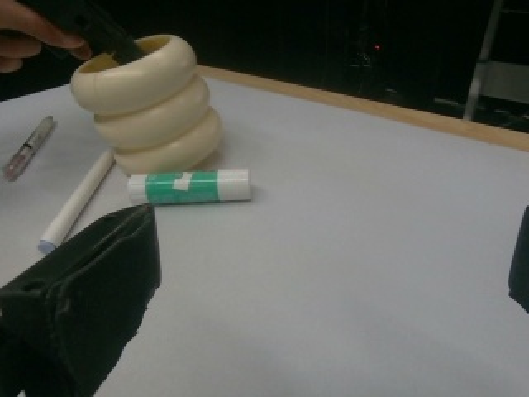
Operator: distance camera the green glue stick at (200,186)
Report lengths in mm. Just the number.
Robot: 285
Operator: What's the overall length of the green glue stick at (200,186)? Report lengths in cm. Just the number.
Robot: 9.4
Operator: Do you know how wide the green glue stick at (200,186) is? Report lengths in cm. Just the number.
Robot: 2.4
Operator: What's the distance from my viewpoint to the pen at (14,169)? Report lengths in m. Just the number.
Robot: 0.337
